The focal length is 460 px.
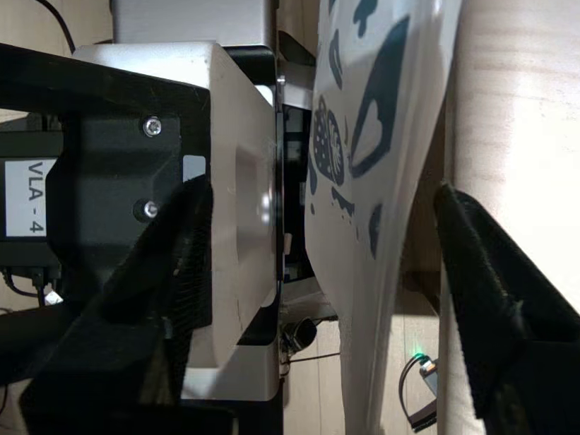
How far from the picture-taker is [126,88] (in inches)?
5.99

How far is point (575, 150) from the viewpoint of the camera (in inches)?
11.20

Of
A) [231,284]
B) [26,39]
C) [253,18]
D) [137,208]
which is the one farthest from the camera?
[26,39]

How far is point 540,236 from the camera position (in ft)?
0.914

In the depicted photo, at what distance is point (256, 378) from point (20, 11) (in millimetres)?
1198

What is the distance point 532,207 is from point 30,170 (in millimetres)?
386

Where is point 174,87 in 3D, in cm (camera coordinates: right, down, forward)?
(-4.3, -4.8, 17.0)

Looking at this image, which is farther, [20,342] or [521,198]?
[521,198]

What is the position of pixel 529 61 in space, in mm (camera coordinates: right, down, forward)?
(152, -99, 289)

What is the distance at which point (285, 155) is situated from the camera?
1.445 feet

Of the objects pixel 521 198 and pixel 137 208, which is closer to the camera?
pixel 137 208

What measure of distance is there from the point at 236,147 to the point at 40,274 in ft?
0.876

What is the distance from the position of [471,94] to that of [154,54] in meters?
0.214

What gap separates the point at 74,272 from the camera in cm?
17.1

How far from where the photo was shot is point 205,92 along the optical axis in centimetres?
18.1

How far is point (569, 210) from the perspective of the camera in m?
0.280

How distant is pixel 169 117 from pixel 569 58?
0.255 meters

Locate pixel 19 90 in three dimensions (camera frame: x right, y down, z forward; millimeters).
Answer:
(-78, -37, 131)

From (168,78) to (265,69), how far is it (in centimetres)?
25.2

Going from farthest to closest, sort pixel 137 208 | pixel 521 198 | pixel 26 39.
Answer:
pixel 26 39 > pixel 521 198 > pixel 137 208

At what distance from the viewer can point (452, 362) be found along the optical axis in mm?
263

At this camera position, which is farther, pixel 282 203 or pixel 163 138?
pixel 282 203

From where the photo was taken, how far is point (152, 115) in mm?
169
